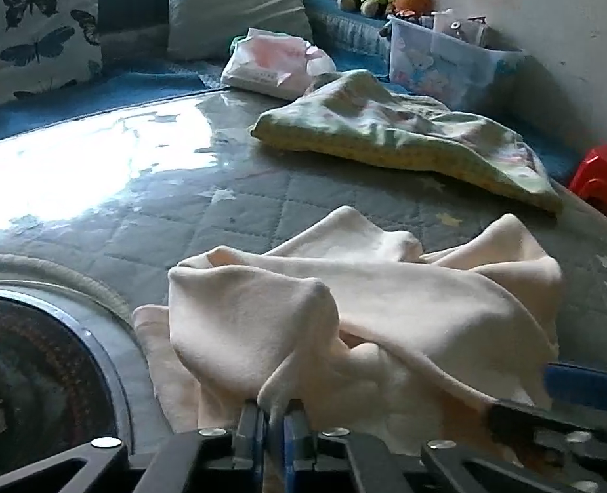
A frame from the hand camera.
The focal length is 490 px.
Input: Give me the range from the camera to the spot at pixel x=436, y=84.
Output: I'd say 154.7 cm.
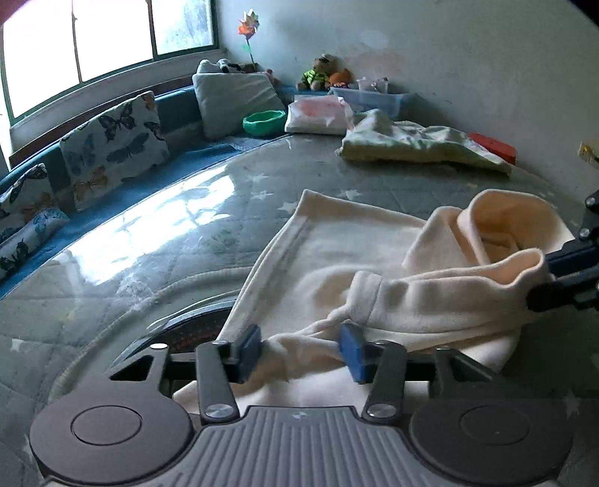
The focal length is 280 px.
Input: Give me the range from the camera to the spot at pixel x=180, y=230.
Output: I'd say 27.7 cm.
